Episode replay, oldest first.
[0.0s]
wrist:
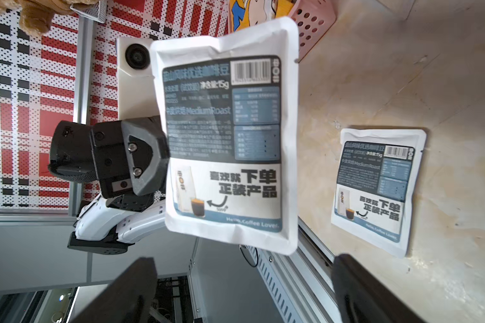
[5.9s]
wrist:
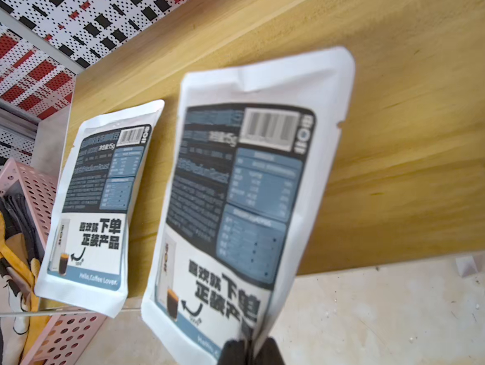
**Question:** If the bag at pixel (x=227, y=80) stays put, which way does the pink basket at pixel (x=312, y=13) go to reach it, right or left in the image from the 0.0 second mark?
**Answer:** left

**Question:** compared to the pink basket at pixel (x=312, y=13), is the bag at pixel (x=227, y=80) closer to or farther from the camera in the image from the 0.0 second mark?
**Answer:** closer

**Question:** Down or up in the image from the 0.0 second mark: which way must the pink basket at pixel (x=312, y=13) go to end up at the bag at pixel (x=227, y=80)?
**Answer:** down

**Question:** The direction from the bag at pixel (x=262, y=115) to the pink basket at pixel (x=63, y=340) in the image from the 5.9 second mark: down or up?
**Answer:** down

